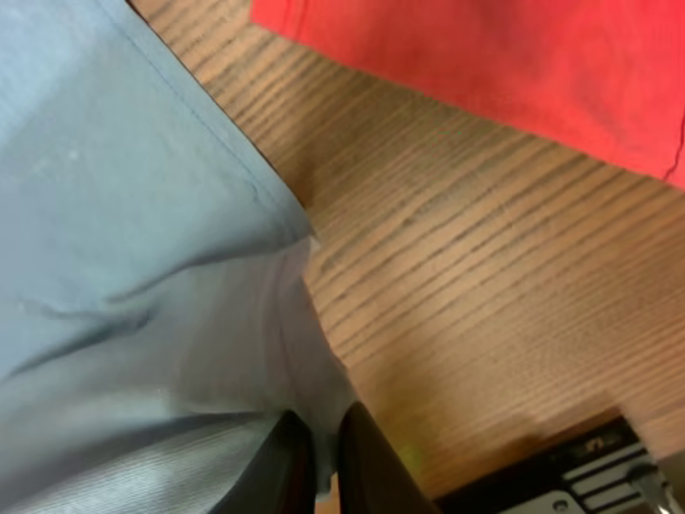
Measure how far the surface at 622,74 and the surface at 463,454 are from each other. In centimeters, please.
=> 24
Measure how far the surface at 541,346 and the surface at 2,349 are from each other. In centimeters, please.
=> 30
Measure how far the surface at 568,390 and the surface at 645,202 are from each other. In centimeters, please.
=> 12
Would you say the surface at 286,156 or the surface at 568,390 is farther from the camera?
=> surface at 568,390
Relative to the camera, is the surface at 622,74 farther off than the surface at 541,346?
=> no
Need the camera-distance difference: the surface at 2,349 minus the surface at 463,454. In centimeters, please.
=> -6
